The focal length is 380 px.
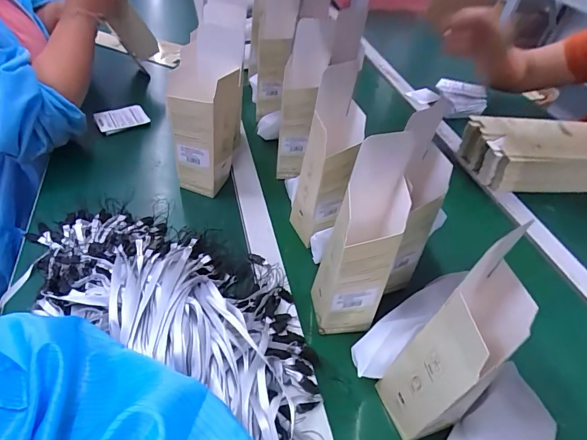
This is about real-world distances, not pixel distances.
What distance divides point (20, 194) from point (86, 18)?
351 millimetres

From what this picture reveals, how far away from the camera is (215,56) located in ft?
2.60

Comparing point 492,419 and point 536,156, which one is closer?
point 492,419

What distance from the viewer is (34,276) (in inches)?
17.29

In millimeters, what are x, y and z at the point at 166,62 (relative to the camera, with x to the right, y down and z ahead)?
(-331, -410, 955)

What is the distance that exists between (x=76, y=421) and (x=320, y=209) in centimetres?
34.9

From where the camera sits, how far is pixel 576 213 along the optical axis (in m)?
0.75

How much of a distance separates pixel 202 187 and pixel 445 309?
39.9 centimetres

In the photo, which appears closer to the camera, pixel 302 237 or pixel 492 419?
pixel 492 419

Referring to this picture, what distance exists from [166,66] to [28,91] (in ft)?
1.68

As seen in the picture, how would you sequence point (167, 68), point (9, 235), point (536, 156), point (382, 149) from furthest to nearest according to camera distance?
point (167, 68) > point (536, 156) > point (9, 235) > point (382, 149)

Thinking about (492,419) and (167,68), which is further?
(167,68)

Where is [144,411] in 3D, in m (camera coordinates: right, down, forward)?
(-0.102, 0.131, 0.250)

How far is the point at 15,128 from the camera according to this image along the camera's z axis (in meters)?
0.52

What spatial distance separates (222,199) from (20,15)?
2.043ft

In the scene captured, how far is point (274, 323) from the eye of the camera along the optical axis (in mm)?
436

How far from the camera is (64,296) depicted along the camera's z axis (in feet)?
1.31

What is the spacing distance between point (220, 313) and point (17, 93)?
420 mm

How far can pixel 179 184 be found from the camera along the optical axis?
23.38 inches

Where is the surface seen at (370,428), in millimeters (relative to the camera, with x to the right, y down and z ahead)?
(85, 236, 437)

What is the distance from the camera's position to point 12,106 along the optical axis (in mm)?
496

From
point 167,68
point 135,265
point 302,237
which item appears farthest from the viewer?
point 167,68

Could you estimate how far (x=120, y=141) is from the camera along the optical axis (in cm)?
69.1
